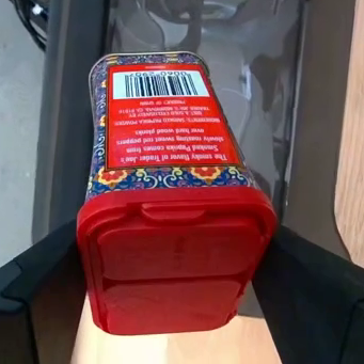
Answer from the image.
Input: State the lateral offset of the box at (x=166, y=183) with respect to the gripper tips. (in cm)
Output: Just about 0.3 cm left.
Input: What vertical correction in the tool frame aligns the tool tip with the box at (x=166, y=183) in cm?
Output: Approximately 2.6 cm up.
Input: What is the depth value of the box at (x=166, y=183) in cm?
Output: I'd say 8.0 cm.
